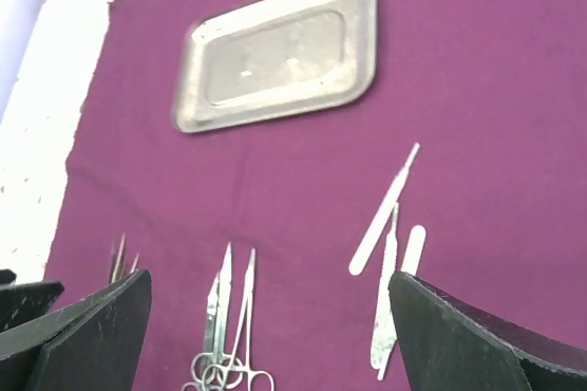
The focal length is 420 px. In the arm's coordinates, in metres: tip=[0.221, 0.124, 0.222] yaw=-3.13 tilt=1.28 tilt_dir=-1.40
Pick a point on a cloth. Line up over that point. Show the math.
Cloth: pixel (491, 58)
Going straight down, the gripper lands at: (398, 337)
Gap right in the picture ~ 0.103 m
Gap up in the picture ~ 0.221 m
Picture right, in the arm's axes = (cos(yaw), sin(yaw)) = (cos(-3.13), sin(-3.13)) = (-1.000, -0.012)
Picture up, in the arm's axes = (-sin(yaw), cos(yaw)) = (0.012, -1.000)
Move = gap right * picture right + gap up * picture up = 0.103 * (-1.000, -0.012) + 0.221 * (0.012, -1.000) = (-0.100, -0.222) m
Goal = tip + move = (0.221, 0.124) + (-0.100, -0.222) = (0.121, -0.098) m
Length of the move = sqrt((-0.100)**2 + (-0.222)**2) = 0.243 m
Lined up before the move (within 0.02 m)? 0.243 >= 0.02, so no
